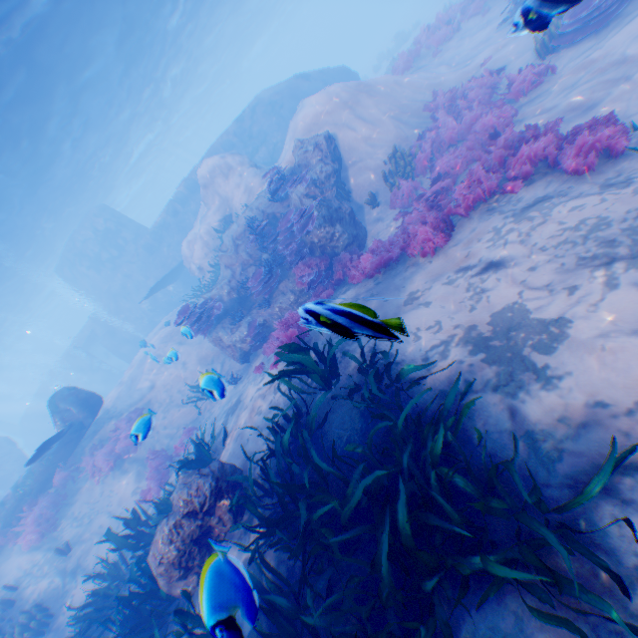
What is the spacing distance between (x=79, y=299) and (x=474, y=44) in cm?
9283

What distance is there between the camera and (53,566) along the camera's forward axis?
10391mm

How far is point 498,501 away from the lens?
9.88 feet

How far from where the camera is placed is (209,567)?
250 centimetres

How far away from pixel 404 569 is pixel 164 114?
41.3 m

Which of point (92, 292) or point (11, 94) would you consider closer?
point (11, 94)

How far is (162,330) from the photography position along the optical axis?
17672 millimetres

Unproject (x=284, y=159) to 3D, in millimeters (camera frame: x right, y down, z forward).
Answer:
(-1498, -6928, 13898)

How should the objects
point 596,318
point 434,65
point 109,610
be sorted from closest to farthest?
point 596,318 < point 109,610 < point 434,65

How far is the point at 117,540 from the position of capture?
7.08 meters

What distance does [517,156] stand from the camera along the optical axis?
21.1ft

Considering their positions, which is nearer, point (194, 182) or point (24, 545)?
point (24, 545)

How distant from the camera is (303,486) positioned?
170 inches

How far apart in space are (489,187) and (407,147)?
263 inches

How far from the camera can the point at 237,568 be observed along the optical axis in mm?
2635

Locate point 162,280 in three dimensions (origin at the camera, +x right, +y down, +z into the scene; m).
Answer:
(-11.39, -2.80, 23.30)

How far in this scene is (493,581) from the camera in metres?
2.78

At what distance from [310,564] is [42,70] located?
20763mm

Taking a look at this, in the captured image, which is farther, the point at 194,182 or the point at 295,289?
the point at 194,182

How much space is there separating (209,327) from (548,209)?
10.6m

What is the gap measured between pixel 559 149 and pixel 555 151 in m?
0.07

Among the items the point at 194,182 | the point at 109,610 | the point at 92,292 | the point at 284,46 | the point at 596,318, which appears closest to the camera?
the point at 596,318

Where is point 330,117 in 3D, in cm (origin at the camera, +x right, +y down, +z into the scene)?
(45, -797, 1259)
